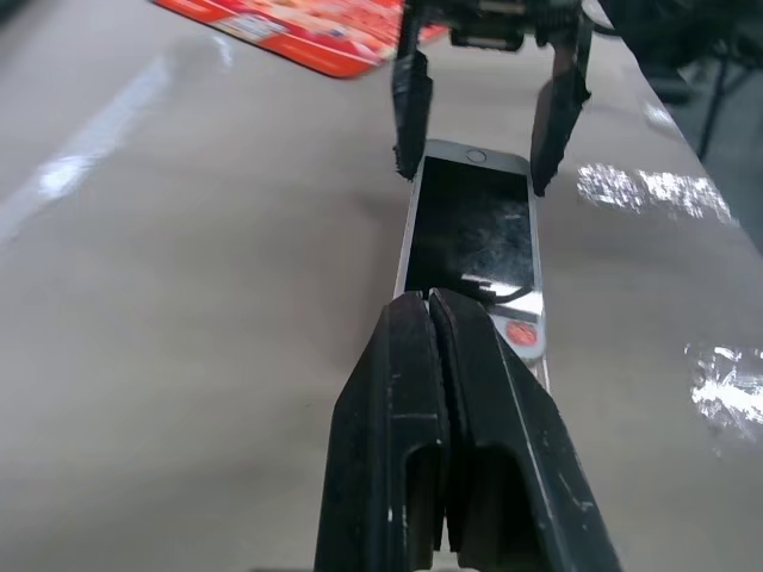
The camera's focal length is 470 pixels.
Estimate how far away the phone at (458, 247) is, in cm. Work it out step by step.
True size: about 5.6 cm
Edges: (404, 237), (539, 262)
Apparent size = sqrt((539 - 404)^2 + (262 - 237)^2) = 137 px
Distance from the camera = focal length * true size / apparent size = 470 * 5.6 / 137 = 19.2 cm
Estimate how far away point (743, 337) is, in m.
0.213
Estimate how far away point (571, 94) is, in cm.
20.2
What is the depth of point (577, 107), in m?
0.203
